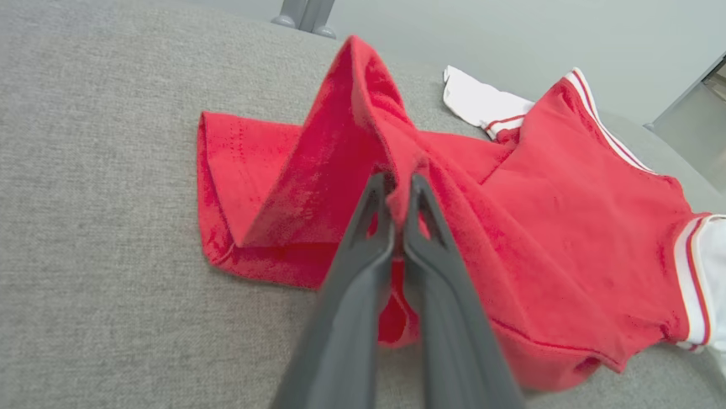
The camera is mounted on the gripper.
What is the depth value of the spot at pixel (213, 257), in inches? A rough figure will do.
Around 7 inches.
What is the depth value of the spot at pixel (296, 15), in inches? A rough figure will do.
Around 24 inches.
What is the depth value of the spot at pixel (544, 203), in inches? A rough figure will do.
Around 9 inches.
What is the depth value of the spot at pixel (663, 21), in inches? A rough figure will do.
Around 31 inches.
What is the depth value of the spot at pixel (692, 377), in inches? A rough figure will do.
Around 10 inches.
